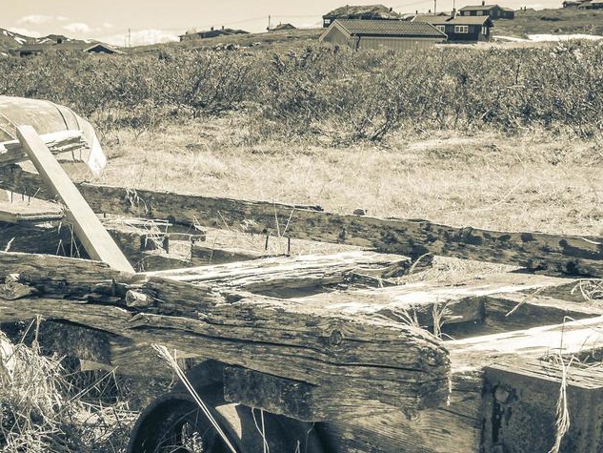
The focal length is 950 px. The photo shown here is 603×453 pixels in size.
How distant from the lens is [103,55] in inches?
1569

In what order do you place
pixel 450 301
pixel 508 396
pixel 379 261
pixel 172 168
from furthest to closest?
pixel 172 168 → pixel 379 261 → pixel 450 301 → pixel 508 396

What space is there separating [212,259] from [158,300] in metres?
2.25

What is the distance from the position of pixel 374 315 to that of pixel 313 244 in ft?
17.6

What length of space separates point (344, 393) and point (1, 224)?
136 inches

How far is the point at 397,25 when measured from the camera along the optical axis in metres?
71.0

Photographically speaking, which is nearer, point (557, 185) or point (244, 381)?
point (244, 381)

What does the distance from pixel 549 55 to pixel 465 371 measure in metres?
23.6

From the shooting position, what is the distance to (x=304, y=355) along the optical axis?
236cm

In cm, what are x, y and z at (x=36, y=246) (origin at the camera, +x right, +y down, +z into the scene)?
(-143, 11, 502)

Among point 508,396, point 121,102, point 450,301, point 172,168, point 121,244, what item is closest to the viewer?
point 508,396

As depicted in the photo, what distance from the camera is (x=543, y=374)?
7.56 feet

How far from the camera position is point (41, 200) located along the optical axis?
5.88 m

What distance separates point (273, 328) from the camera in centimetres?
239

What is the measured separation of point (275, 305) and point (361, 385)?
12.3 inches

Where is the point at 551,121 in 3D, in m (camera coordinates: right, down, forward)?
(4.57, -1.91, 18.37)

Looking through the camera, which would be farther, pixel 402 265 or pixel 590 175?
pixel 590 175

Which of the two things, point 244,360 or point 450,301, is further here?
point 450,301

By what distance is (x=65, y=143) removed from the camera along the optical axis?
6.64m

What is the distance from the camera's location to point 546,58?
23.9 m

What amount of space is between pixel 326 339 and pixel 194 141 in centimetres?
1627

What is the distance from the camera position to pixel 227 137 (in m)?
18.9

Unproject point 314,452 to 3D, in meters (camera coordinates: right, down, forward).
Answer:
(0.04, 0.64, 2.66)
